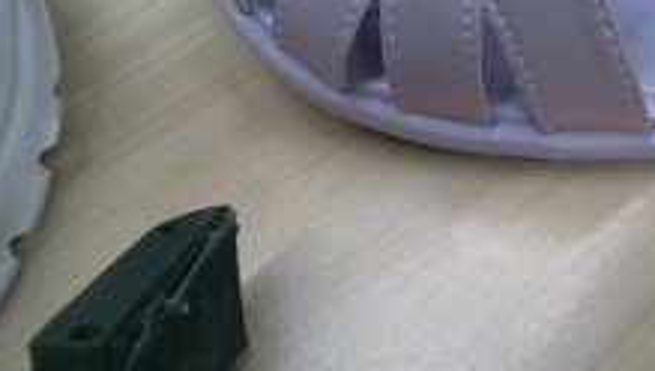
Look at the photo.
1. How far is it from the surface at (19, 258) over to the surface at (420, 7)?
7.9 cm
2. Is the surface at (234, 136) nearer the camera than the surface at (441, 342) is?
no
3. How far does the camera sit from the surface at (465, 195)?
11.5 cm
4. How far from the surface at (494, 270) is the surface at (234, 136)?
5.5 cm
